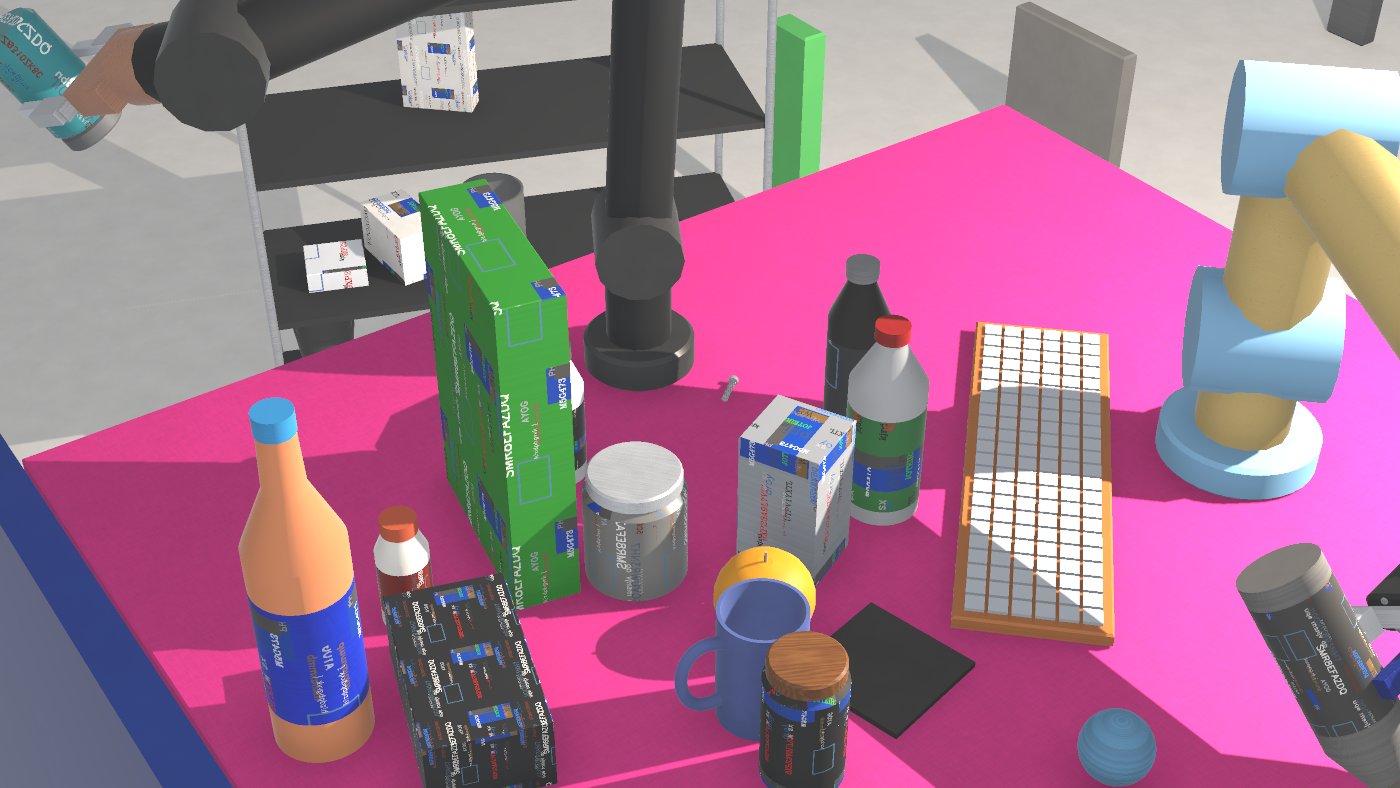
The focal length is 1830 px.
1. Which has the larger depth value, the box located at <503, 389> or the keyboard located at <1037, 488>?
keyboard
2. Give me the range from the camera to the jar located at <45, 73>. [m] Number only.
1.5
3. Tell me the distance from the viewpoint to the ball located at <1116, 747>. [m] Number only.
1.3
